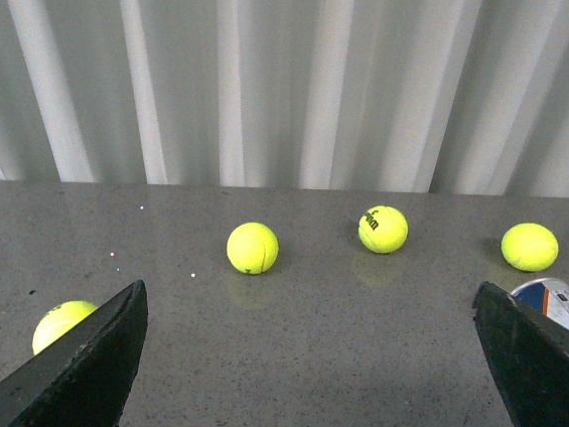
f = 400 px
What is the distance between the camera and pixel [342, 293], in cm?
Maybe 51.1 cm.
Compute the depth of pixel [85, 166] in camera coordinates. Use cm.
I'd say 69.7 cm.
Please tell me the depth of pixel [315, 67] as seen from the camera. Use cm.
That's 63.8 cm.
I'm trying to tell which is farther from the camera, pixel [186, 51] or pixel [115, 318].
That would be pixel [186, 51].
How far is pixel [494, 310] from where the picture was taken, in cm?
About 9.4 cm from the camera.
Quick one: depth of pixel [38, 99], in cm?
62.7 cm or so.
